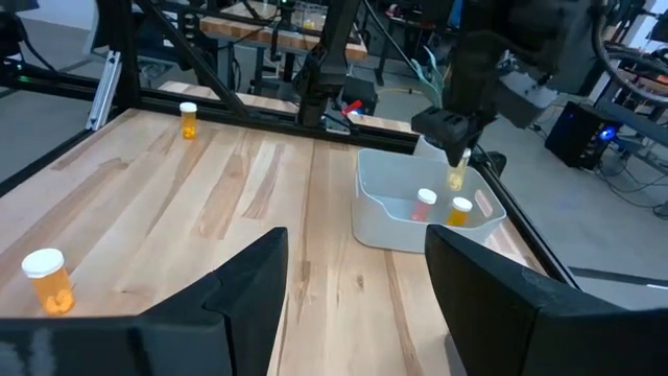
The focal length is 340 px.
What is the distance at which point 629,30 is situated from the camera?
3.404m

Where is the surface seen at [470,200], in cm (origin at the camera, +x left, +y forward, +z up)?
(-21.4, 52.5, -2.2)

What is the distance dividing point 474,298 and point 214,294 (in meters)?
0.057

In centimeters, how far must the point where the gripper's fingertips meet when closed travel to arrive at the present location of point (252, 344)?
4.9

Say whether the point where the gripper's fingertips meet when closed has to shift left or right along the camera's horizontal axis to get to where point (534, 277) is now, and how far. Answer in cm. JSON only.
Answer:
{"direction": "right", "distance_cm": 3.2}

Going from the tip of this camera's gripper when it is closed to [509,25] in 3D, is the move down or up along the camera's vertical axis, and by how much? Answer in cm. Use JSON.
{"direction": "up", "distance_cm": 17.4}

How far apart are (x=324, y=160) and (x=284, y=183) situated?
11.4 cm

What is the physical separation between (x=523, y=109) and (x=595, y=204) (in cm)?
273.6

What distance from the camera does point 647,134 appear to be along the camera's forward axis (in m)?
2.719

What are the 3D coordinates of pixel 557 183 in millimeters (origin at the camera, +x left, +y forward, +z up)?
(-1793, 2677, 21)

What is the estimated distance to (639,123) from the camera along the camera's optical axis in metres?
2.757

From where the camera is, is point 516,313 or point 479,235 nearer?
point 516,313

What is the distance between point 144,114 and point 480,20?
0.601m

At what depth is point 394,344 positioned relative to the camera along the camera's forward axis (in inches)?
13.32

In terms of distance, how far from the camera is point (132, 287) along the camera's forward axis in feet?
1.113

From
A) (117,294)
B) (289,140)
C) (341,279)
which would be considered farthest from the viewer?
(289,140)

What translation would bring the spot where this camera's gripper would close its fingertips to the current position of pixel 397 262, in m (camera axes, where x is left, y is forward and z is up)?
(-0.073, 0.328, -0.080)

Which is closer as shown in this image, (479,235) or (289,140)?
(479,235)

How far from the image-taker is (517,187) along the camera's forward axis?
2484mm

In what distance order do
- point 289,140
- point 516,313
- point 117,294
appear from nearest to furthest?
point 516,313, point 117,294, point 289,140

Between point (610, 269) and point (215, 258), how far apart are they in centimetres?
225.4

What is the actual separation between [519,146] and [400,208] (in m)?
3.150

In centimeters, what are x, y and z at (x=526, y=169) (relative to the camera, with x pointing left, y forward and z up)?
(-160.1, 278.2, 13.3)

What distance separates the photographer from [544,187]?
8.409 ft

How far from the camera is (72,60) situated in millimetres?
2926

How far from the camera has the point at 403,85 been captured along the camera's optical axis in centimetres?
392.7

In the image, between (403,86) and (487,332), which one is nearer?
(487,332)
